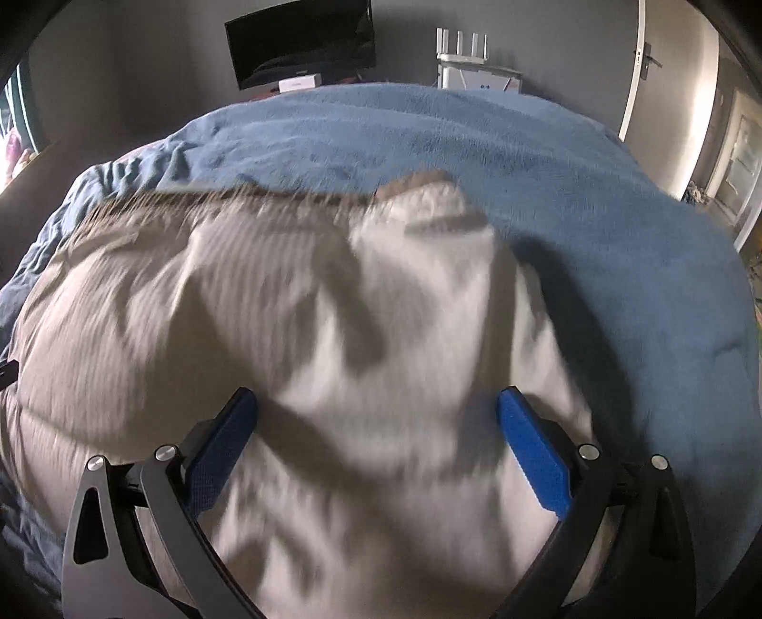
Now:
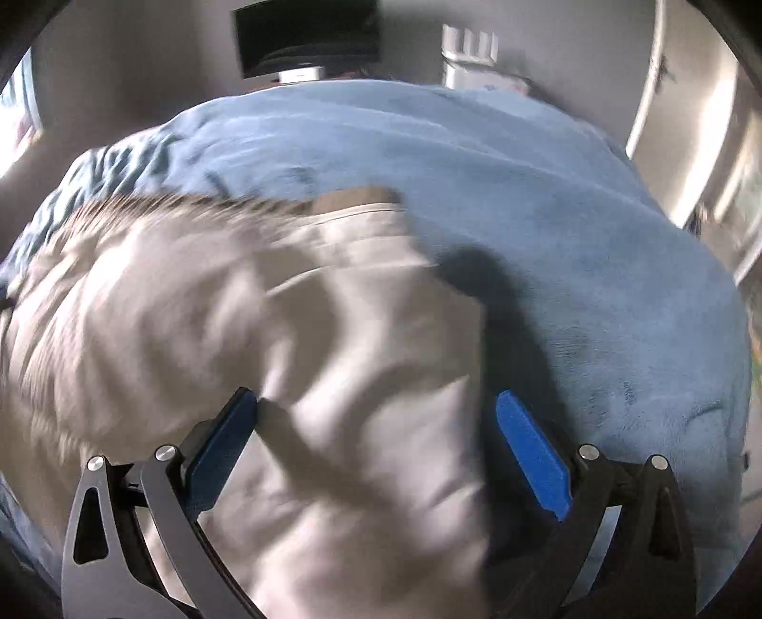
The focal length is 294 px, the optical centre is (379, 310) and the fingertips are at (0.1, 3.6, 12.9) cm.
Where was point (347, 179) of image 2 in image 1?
[388, 174]
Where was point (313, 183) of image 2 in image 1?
[356, 179]
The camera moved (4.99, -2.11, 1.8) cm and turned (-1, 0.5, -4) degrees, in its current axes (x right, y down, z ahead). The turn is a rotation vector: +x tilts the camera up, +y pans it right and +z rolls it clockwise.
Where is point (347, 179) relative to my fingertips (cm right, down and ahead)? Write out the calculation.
Match in image 1: (388, 174)
Lens distortion: too large to triangulate
Depth by eye ≈ 27.2 cm
Right of the camera ≈ -3.1 cm
Down from the camera ≈ -13.1 cm
From the fingertips = (right, down, depth) - fingertips = (-3.1, -13.1, 27.2) - (0.1, 3.6, 12.9) = (-3.2, -16.7, 14.3) cm
Between the fingers? no
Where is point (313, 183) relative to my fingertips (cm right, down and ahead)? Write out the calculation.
Match in image 1: (356, 179)
Lens distortion: too large to triangulate
Depth by eye ≈ 28.0 cm
Right of the camera ≈ -6.8 cm
Down from the camera ≈ -13.2 cm
From the fingertips = (right, down, depth) - fingertips = (-6.8, -13.2, 28.0) - (0.1, 3.6, 12.9) = (-6.9, -16.8, 15.1) cm
Between the fingers? no
